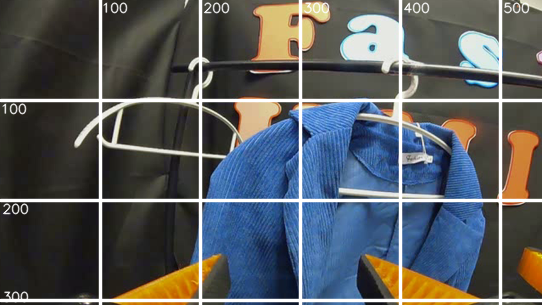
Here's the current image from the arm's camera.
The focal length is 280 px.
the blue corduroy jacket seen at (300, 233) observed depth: 0.214 m
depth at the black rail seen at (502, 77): 0.229 m
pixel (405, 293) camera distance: 0.096 m
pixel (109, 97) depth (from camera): 0.678 m
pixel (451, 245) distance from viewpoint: 0.293 m
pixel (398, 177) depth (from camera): 0.330 m
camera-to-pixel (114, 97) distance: 0.698 m
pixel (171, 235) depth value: 0.470 m
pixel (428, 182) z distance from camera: 0.332 m
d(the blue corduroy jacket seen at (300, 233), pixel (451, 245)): 0.245 m
